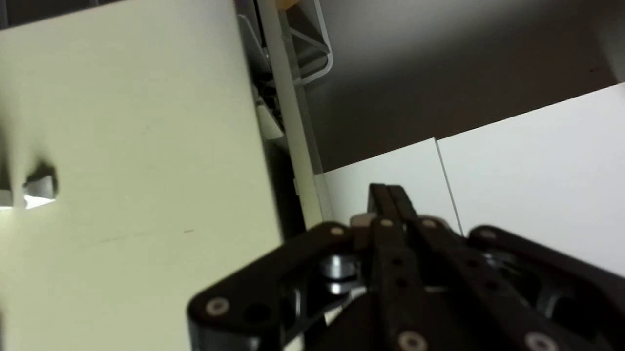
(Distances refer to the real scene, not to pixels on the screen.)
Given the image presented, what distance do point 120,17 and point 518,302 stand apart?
215 mm

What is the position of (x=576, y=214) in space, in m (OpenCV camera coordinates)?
(0.522, 0.076, 0.716)

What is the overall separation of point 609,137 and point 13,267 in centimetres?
86.6

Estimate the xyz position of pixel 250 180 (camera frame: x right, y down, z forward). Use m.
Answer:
(-0.031, 0.002, 0.171)

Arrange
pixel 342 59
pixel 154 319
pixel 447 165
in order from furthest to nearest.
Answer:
pixel 342 59 > pixel 447 165 > pixel 154 319

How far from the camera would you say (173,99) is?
7.08 inches

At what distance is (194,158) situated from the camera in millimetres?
175

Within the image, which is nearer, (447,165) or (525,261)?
(525,261)

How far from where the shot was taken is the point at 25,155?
179mm

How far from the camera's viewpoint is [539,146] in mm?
740

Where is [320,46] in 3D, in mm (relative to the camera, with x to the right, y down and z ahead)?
(21, -469, 1290)

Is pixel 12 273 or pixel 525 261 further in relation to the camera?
pixel 12 273

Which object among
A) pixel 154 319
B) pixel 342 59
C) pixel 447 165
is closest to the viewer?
pixel 154 319

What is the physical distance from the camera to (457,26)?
1058 millimetres

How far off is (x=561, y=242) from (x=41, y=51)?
0.871 metres

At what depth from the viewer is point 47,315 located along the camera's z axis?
0.168m

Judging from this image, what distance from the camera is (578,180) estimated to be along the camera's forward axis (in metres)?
0.708

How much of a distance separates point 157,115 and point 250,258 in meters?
0.085

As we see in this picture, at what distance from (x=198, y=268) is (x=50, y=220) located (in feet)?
0.254

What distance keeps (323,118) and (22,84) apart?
116.4 centimetres

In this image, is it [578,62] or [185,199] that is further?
[578,62]

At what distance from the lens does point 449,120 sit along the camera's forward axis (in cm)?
103.0

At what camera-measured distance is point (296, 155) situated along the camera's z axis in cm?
27.8
